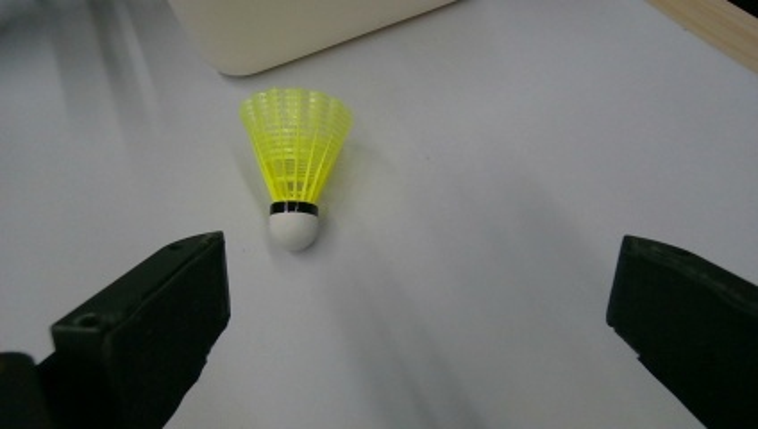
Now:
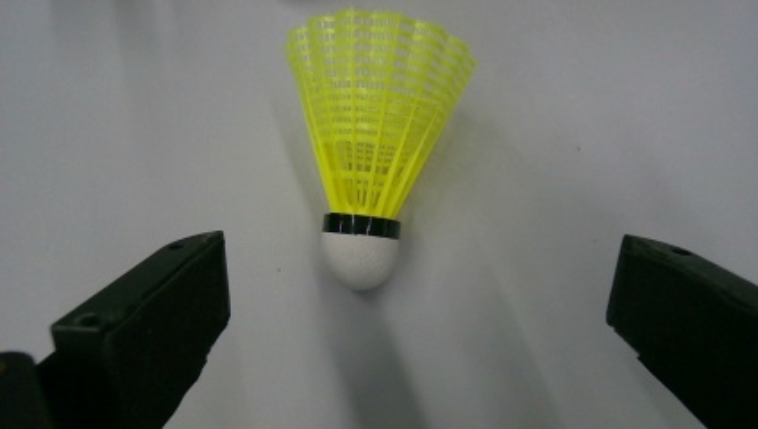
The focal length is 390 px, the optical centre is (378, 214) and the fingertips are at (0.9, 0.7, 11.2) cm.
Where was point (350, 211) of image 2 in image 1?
[285, 200]
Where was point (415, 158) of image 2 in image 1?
[321, 166]
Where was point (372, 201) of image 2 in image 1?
[297, 192]
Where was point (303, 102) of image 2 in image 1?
[251, 141]
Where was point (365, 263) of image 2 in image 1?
[297, 230]
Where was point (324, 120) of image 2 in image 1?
[265, 149]
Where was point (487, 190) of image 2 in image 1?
[374, 187]
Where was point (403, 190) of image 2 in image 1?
[316, 185]
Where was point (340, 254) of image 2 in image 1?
[281, 226]
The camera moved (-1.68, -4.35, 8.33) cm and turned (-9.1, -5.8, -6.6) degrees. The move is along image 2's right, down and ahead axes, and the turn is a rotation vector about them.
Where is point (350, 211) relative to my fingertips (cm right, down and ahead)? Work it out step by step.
Same point in image 1: (285, 200)
Lens distortion: small
Without the rotation = (285, 200) rotated by (9.1, 5.8, 6.6) degrees = (330, 130)
Parallax in y = 130 - 211 = -81 px
Pixels from centre = 130 - 214 = -84 px
Depth = (focal length * move down - pixels from centre * move ahead) / parallax = (390 * (-4.35) - (-84) * 8.33) / (-81) = (-1696.5 - (-699.72)) / (-81) = -996.78 / (-81) = 12.3 cm
Right of the camera = (x - centre x) * depth / focal length = (350 - 378) * 12.3 / 390 = -0.9 cm
Down from the camera = (y - centre y) * depth / focal length = (211 - 214) * 12.3 / 390 = -0.1 cm
Offset = (right, down, depth) - fingertips = (-0.9, -0.1, 12.3) - (0.9, 0.7, 11.2) = (-1.8, -0.8, 1.1) cm
Between the fingers? maybe
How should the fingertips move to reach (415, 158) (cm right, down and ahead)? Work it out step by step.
Same point in image 1: (321, 166)
Lens distortion: small
Without the rotation = (321, 166) rotated by (9.1, 5.8, 6.6) degrees = (369, 98)
Parallax in y = 98 - 158 = -60 px
Pixels from centre = 98 - 214 = -116 px
Depth = (focal length * move down - pixels from centre * move ahead) / parallax = (390 * (-4.35) - (-116) * 8.33) / (-60) = (-1696.5 - (-966.28)) / (-60) = -730.22 / (-60) = 12.2 cm
Right of the camera = (x - centre x) * depth / focal length = (415 - 378) * 12.2 / 390 = 1.2 cm
Down from the camera = (y - centre y) * depth / focal length = (158 - 214) * 12.2 / 390 = -1.8 cm
Offset = (right, down, depth) - fingertips = (1.2, -1.8, 12.2) - (0.9, 0.7, 11.2) = (0.3, -2.5, 1.0) cm
Between the fingers? no
